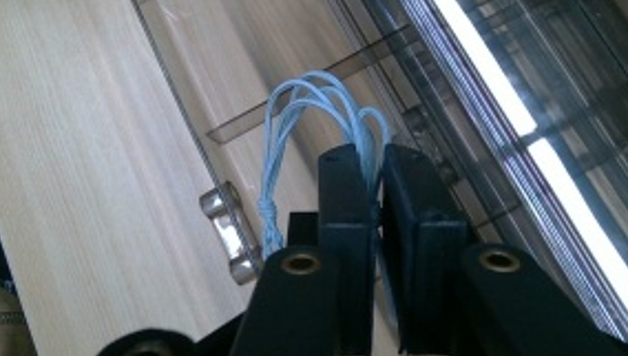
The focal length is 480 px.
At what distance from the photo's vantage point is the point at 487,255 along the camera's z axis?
73mm

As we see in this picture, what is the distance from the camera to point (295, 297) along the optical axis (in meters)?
0.066

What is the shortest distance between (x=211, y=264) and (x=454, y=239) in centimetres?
19.7

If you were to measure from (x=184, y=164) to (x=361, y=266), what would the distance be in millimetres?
201

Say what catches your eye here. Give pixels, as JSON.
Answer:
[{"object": "cord", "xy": [275, 155]}, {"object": "clear knob", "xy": [231, 235]}]

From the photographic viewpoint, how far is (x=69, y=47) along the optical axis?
27.9 cm

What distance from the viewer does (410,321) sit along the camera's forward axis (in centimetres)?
7.9

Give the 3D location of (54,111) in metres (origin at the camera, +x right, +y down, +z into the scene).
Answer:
(-0.147, -0.038, 0.275)

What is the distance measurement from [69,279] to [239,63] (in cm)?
14.7

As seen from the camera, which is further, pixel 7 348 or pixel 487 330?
pixel 7 348

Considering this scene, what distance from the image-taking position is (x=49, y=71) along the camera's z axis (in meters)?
0.278

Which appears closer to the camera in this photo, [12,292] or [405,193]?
[405,193]

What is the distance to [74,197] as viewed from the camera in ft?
0.876

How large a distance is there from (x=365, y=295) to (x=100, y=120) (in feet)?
0.773

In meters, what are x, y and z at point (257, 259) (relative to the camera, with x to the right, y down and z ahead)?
(-0.019, 0.028, 0.169)

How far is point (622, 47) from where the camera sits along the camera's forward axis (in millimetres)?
245

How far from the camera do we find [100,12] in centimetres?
28.0
